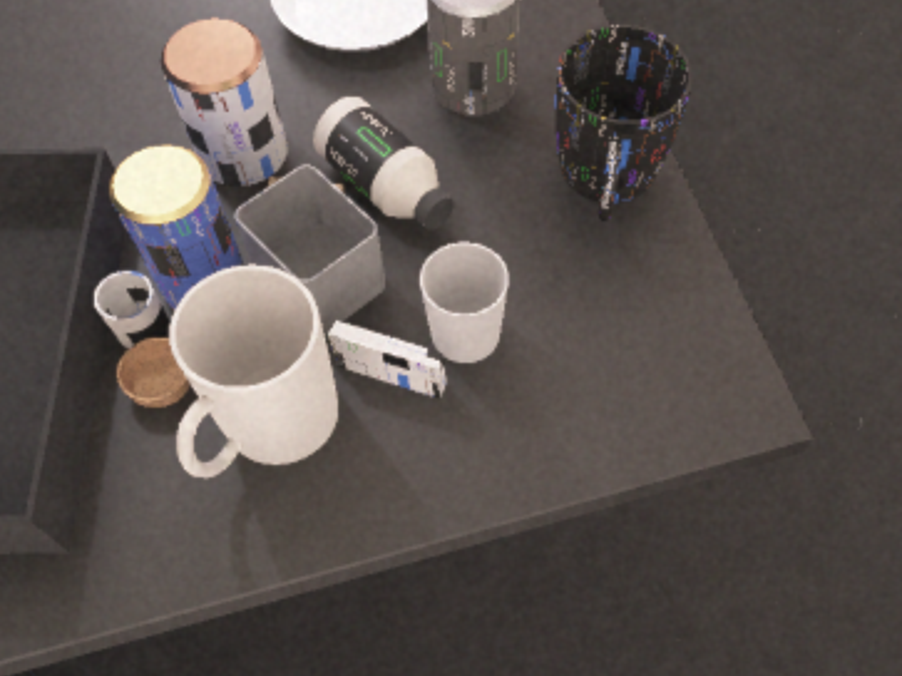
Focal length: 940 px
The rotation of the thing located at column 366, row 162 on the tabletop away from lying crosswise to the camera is 48 degrees.
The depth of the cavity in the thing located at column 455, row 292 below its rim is 2.6 inches.
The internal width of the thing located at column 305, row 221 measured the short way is 2.7 inches.
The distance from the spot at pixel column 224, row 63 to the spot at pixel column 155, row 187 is 5.0 inches.
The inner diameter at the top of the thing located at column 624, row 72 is 3.7 inches.
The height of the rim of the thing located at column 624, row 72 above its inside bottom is 3.7 inches.
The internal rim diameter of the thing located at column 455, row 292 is 2.3 inches.
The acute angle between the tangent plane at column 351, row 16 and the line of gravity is 90 degrees.
